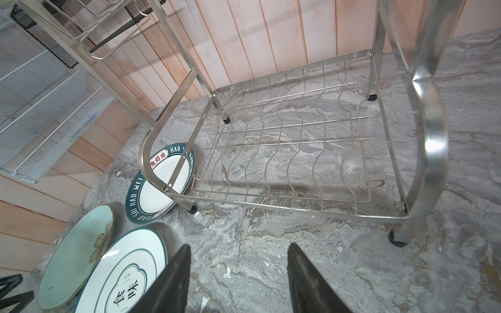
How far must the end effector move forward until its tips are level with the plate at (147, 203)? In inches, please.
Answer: 10.3 in
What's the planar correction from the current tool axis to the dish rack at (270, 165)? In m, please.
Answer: Right by 0.055 m and down by 0.080 m
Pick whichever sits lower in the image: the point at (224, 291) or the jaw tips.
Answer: The point at (224, 291)
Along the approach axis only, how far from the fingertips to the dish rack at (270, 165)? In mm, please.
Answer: 229 mm
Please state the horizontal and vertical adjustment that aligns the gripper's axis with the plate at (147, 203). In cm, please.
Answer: Left by 22.6 cm and down by 19.8 cm
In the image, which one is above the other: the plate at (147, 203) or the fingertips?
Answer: The plate at (147, 203)
